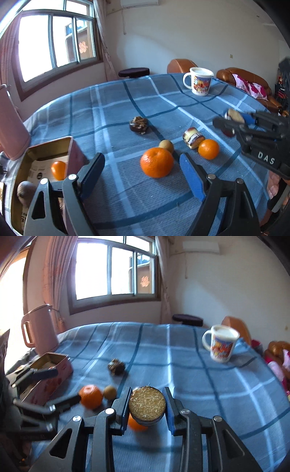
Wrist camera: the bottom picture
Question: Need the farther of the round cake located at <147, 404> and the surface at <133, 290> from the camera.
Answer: the surface at <133, 290>

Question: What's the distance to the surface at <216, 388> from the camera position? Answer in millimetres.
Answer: 212 millimetres

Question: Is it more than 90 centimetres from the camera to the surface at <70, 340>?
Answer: no

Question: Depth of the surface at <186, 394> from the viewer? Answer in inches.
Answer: 8.0 inches

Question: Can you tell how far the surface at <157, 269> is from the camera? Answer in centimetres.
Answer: 172.2 centimetres

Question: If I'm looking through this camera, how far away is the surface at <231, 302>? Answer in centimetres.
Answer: 145.5 centimetres

